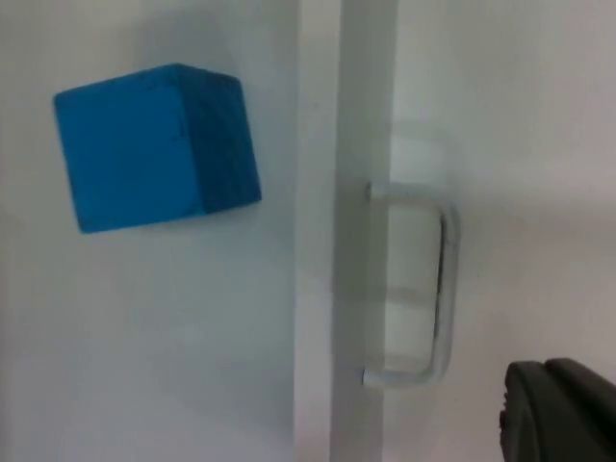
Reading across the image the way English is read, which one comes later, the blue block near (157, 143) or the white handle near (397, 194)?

The white handle

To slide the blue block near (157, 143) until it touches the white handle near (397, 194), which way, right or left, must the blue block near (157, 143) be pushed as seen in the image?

Right

